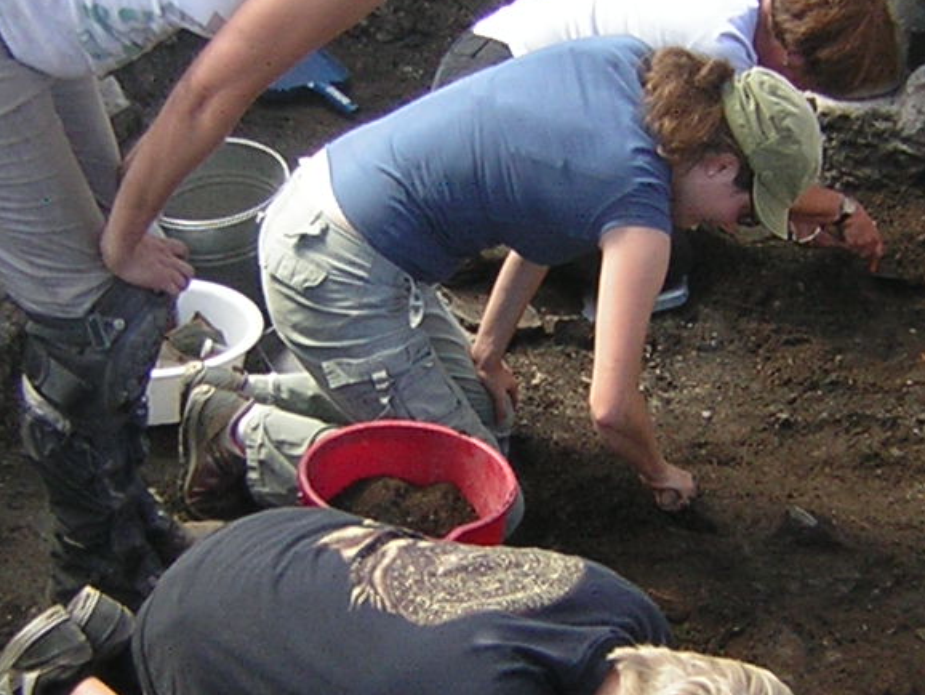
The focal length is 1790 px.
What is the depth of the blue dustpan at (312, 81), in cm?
557.4
